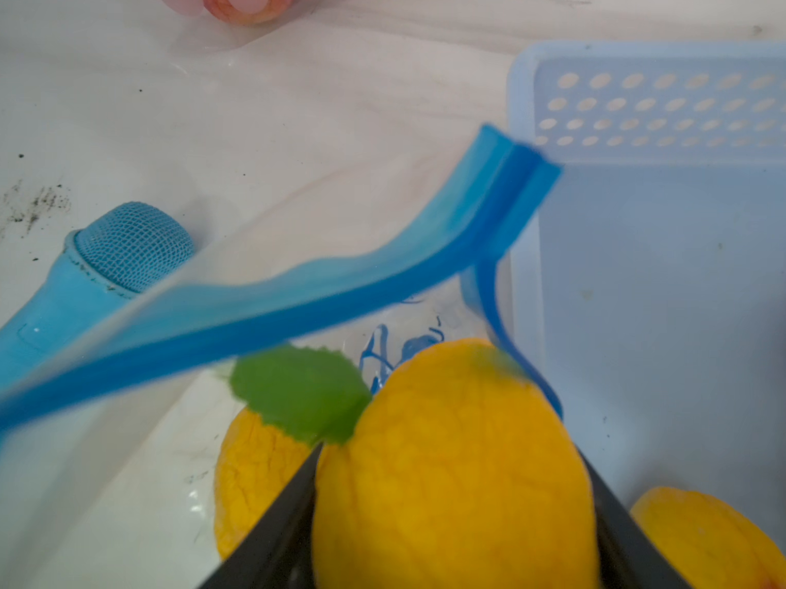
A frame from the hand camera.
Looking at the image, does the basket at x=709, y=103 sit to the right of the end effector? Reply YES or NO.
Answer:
YES
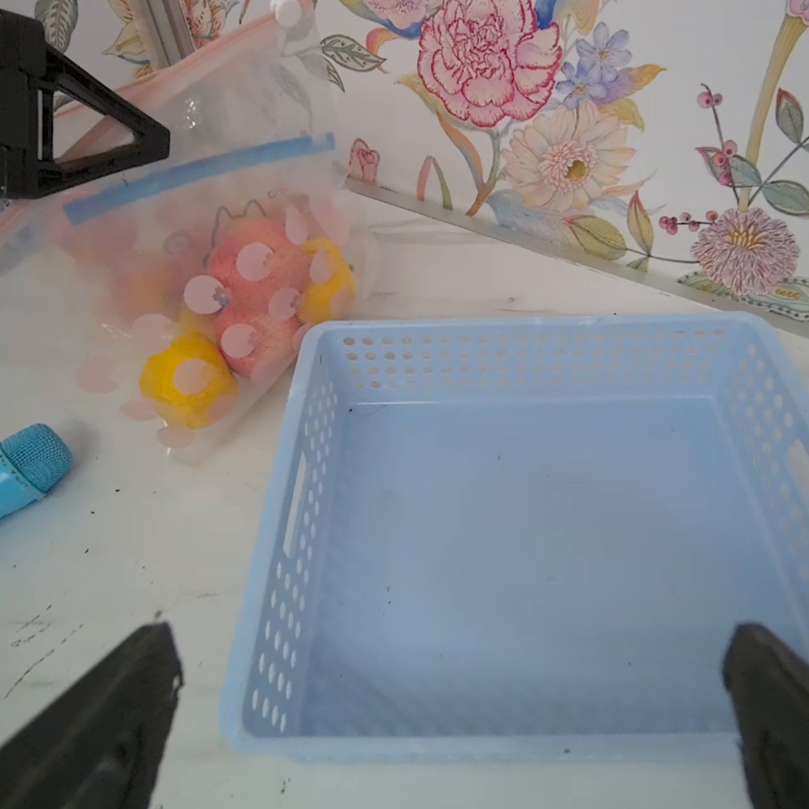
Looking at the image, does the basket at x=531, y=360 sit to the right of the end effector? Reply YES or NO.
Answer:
YES
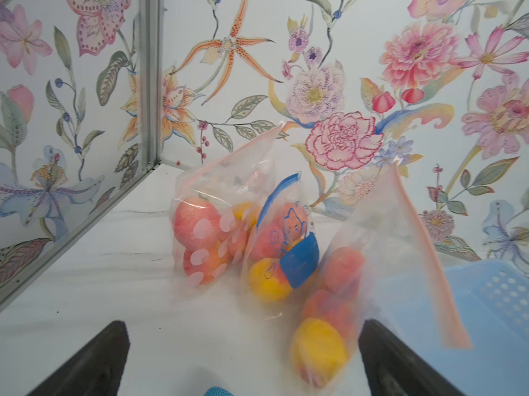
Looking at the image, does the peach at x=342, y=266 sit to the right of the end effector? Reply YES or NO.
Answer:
YES
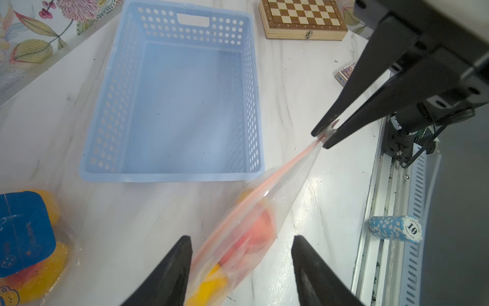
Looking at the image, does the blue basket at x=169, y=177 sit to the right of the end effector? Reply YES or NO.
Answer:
NO
